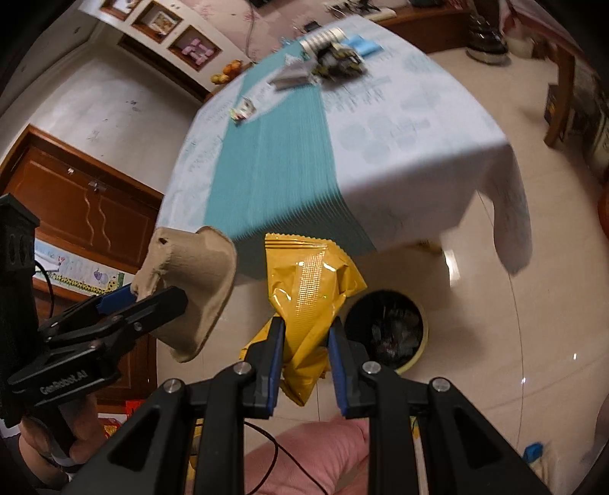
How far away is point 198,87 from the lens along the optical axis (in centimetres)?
246.0

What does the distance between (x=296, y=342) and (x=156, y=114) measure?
3281 millimetres

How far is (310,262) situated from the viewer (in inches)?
4.87

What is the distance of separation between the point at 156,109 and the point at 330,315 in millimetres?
3351

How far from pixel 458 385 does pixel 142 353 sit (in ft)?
7.134

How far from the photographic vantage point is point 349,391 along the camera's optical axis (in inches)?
2.60

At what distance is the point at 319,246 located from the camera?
0.127m

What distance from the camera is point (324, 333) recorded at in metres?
0.110

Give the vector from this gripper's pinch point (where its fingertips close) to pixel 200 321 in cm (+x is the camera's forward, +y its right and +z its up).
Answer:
(0.5, -6.9, -0.1)

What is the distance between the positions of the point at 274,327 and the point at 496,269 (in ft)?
2.708

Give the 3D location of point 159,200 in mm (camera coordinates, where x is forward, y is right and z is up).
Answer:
(2026, -1529, 636)

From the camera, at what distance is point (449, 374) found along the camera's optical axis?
59.3 cm

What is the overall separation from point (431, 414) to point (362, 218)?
0.222m

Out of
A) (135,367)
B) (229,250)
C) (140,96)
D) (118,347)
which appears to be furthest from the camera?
(140,96)

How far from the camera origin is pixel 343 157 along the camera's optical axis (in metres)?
0.230

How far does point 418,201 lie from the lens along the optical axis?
224 millimetres

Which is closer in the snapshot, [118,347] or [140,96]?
[118,347]

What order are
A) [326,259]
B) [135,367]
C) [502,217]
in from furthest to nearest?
1. [135,367]
2. [502,217]
3. [326,259]

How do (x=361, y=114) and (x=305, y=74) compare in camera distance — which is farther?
(x=305, y=74)

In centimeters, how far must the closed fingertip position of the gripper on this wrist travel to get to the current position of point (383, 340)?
66.1

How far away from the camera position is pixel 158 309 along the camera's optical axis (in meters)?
0.109

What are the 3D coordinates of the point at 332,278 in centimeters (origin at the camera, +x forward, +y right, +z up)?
(11.8, 1.4, -0.9)

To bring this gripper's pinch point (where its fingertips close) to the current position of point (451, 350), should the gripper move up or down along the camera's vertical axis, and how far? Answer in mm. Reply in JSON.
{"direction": "down", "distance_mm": 255}

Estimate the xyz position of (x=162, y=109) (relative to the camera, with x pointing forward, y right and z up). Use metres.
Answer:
(2.113, -1.867, 1.988)

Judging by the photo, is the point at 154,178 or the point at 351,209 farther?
the point at 154,178

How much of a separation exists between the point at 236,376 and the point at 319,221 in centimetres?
20.8

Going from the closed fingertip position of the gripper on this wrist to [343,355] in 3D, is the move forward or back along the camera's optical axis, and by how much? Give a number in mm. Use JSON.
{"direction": "back", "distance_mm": 45}
